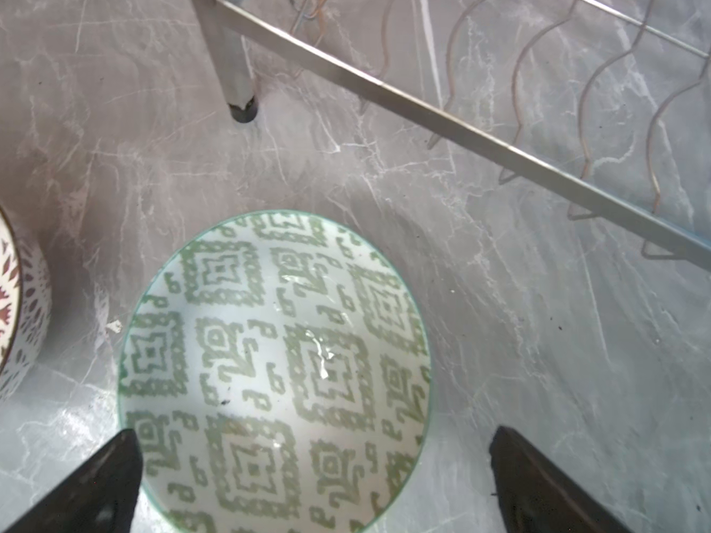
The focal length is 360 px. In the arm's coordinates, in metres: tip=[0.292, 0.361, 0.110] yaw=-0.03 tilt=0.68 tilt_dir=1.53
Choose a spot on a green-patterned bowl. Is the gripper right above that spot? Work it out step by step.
Green-patterned bowl: pixel (276, 366)
Going straight down, the gripper lands at: (310, 406)
Offset right in the image ~ -0.013 m
Offset up in the image ~ 0.015 m
Image right, in the arm's axes = (cos(yaw), sin(yaw)) = (cos(-0.03), sin(-0.03)) = (1.000, -0.030)
Image up, in the arm's axes = (-sin(yaw), cos(yaw)) = (0.030, 1.000)
Move = offset right * image right + offset up * image up = -0.013 * (1.000, -0.030) + 0.015 * (0.030, 1.000) = (-0.013, 0.015) m
Target = tip + move = (0.292, 0.361) + (-0.013, 0.015) = (0.279, 0.376) m
Distance to move = sqrt((-0.013)**2 + 0.015**2) = 0.01985 m
Lined up (within 0.02 m)? 0.01985 < 0.02, so yes
